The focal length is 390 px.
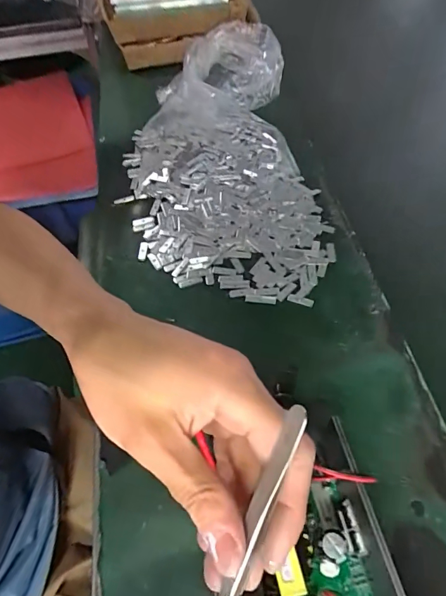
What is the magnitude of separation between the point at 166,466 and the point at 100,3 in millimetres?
703

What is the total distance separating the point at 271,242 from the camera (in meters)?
0.428

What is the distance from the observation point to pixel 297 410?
0.511ft

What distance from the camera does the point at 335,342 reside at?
0.359m

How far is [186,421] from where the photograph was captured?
17.2 centimetres

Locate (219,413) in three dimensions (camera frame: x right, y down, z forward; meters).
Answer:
(-0.001, 0.049, 0.165)

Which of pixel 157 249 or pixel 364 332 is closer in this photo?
pixel 364 332

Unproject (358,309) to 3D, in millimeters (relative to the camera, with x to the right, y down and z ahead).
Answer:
(130, 11, 376)

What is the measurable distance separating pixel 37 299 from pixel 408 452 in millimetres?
289

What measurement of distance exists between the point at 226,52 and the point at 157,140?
0.669ft

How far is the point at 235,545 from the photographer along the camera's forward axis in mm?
157

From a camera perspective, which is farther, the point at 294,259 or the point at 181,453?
the point at 294,259

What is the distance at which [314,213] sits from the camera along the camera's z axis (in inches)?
17.52

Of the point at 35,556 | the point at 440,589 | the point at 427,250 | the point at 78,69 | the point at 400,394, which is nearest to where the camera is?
the point at 440,589

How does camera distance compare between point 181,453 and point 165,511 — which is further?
point 165,511

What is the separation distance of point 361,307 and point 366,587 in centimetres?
22.1

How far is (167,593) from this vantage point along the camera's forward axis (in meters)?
0.263

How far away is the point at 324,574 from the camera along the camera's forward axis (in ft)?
0.845

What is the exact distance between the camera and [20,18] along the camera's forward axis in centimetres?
76.4

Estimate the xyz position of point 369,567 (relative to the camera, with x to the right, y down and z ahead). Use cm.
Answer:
(9.6, 17.7, 25.7)

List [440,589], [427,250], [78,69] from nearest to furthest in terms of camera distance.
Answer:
[440,589]
[78,69]
[427,250]

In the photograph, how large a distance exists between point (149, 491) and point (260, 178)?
0.355 metres

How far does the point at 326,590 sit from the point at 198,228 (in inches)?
13.45
